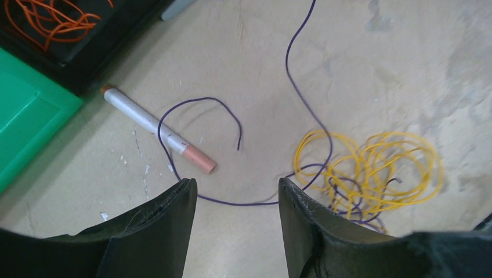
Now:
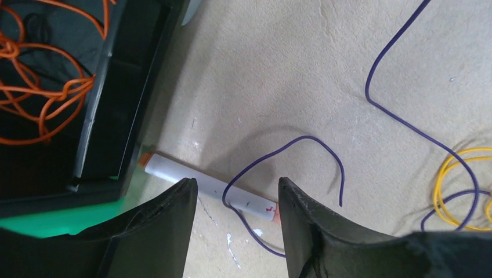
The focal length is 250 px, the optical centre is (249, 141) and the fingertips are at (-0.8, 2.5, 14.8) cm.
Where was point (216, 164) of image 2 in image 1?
[157, 108]
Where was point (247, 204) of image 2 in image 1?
[168, 135]
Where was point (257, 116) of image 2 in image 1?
[192, 83]
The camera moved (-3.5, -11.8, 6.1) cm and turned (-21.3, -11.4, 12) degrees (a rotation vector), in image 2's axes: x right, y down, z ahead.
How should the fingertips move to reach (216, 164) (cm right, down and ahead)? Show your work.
In image 1: (157, 108)
Lens distortion: small
Without the rotation = (157, 108) rotated by (21.3, 11.4, -12) degrees = (188, 26)
Parallax in y = 26 - 164 = -138 px
Pixels from centre = 26 - 141 = -115 px
Depth = (focal length * move down - pixels from centre * move ahead) / parallax = (250 * (-11.8) - (-115) * 6.1) / (-138) = (-2950 - (-701.5)) / (-138) = -2248.5 / (-138) = 16.3 cm
Right of the camera = (x - centre x) * depth / focal length = (216 - 249) * 16.3 / 250 = -2.2 cm
Down from the camera = (y - centre y) * depth / focal length = (164 - 141) * 16.3 / 250 = 1.5 cm
From the fingertips = (right, down, depth) - fingertips = (-2.2, 1.5, 16.3) - (-0.8, 2.5, 14.8) = (-1.4, -1.0, 1.5) cm
Between the fingers? no
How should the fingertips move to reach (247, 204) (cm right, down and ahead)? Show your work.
In image 1: (168, 135)
Lens distortion: small
Without the rotation = (168, 135) rotated by (21.3, 11.4, -12) degrees = (207, 52)
Parallax in y = 52 - 204 = -152 px
Pixels from centre = 52 - 141 = -89 px
Depth = (focal length * move down - pixels from centre * move ahead) / parallax = (250 * (-11.8) - (-89) * 6.1) / (-152) = (-2950 - (-542.9)) / (-152) = -2407.1 / (-152) = 15.8 cm
Right of the camera = (x - centre x) * depth / focal length = (247 - 249) * 15.8 / 250 = -0.1 cm
Down from the camera = (y - centre y) * depth / focal length = (204 - 141) * 15.8 / 250 = 4.0 cm
From the fingertips = (right, down, depth) - fingertips = (-0.1, 4.0, 15.8) - (-0.8, 2.5, 14.8) = (0.7, 1.5, 1.0) cm
Between the fingers? no
